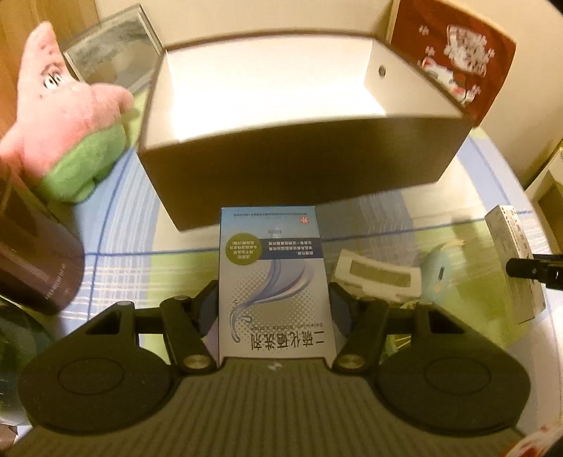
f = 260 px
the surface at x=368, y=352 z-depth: 6.3 cm
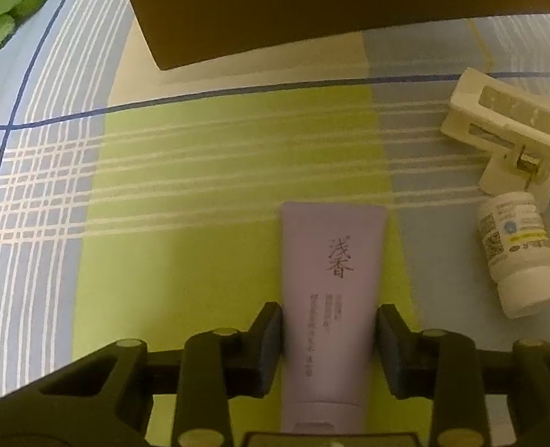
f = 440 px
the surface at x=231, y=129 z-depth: 21.8 cm
